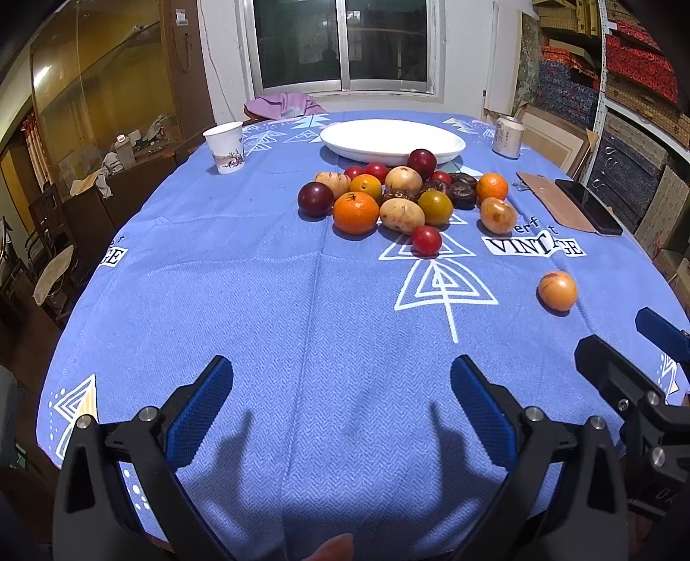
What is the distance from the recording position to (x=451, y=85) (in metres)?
1.17

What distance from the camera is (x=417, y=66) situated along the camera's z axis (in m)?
1.19

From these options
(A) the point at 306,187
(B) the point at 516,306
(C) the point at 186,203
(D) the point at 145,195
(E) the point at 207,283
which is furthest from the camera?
(D) the point at 145,195

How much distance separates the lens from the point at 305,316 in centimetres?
19.3

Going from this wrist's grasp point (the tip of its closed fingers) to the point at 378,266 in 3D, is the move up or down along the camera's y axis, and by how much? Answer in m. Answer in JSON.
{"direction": "up", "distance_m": 0.051}

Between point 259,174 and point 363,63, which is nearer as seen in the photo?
point 259,174

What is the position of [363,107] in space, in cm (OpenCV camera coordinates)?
(13.4, -105.0, 132.2)

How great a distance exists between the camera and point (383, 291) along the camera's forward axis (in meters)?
0.20

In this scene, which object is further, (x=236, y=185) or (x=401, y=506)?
(x=236, y=185)

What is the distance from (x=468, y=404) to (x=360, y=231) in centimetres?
19.4

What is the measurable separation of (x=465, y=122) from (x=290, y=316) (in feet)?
2.56

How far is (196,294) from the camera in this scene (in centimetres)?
21.3

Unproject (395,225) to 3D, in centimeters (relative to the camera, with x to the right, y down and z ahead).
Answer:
(5.1, -5.6, 24.3)

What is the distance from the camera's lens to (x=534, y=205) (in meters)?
0.30

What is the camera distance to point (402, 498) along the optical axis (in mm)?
101

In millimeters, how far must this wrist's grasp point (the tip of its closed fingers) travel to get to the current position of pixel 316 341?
50

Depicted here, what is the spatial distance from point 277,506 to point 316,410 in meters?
0.06

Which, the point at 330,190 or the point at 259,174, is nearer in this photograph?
the point at 330,190

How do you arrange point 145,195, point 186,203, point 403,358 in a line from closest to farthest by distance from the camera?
1. point 403,358
2. point 186,203
3. point 145,195

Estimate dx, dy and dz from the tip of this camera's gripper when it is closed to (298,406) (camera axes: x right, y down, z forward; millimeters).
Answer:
(-25, 38, 15)

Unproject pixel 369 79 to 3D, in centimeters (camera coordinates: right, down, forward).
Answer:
(17.5, -125.5, 126.4)

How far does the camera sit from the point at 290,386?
0.510 ft

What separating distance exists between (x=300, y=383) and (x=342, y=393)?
0.03 m

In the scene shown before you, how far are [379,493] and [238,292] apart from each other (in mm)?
182

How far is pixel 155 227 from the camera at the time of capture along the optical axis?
30.0 centimetres

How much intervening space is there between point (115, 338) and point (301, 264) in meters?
0.20

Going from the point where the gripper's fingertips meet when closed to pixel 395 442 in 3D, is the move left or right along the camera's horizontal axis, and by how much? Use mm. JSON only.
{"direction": "right", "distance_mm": 30}
